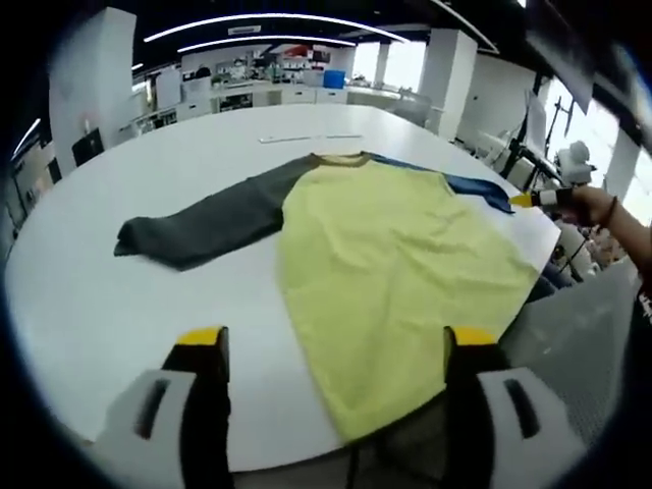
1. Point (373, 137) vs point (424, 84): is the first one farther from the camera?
no
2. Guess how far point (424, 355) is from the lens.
Looks like 164 millimetres.
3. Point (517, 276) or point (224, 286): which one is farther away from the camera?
Point (517, 276), it's more distant.
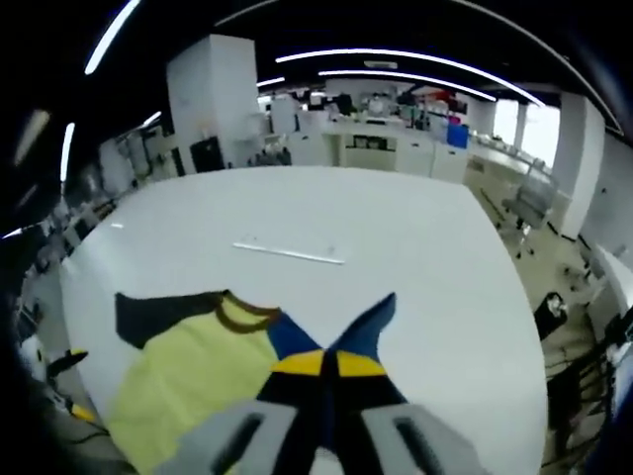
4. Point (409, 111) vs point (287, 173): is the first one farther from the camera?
yes
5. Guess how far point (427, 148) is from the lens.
Looks like 1778 millimetres.
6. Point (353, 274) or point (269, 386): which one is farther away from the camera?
Point (353, 274), it's more distant.
